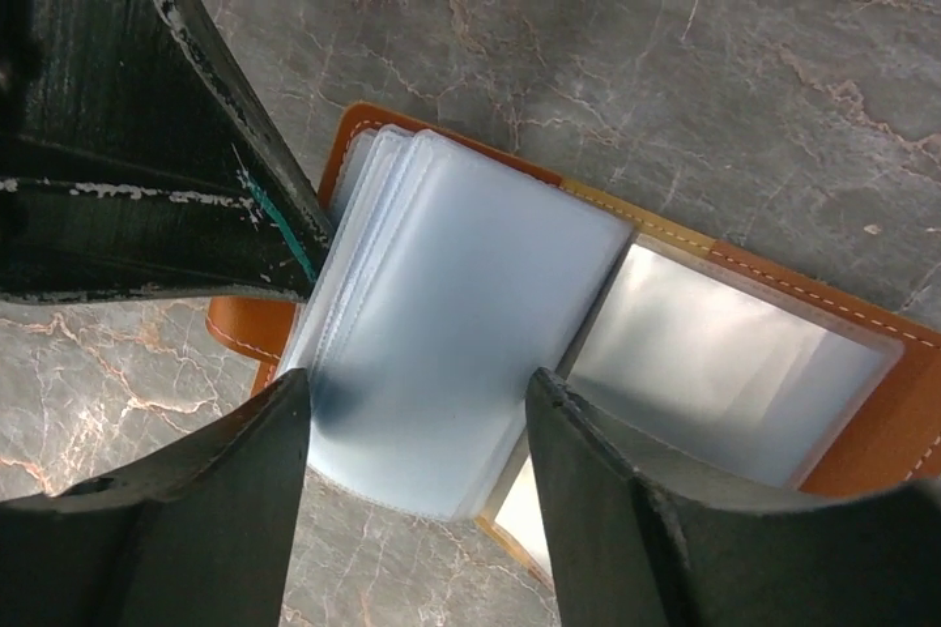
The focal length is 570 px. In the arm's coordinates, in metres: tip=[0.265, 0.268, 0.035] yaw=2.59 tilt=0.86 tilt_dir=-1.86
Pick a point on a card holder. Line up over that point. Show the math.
Card holder: at (919, 392)
Spot straight below the gripper: (418, 378)
Gap right in the image ≈ 0.113 m
Gap up in the image ≈ 0.001 m
Image right, in the arm's axes = (cos(yaw), sin(yaw)) = (cos(2.59), sin(2.59)) = (-0.852, 0.524)
Image up, in the arm's axes = (-sin(yaw), cos(yaw)) = (-0.524, -0.852)
Move = gap right × image right + gap up × image up = 0.113 × (-0.852, 0.524) + 0.001 × (-0.524, -0.852) = (-0.097, 0.058) m
Target = tip + move = (0.265, 0.268) + (-0.097, 0.058) = (0.168, 0.326) m
Distance to move = √((-0.097)² + 0.058²) = 0.113 m
Lined up to begin with (within 0.02 m)? 0.113 ≥ 0.02, so no
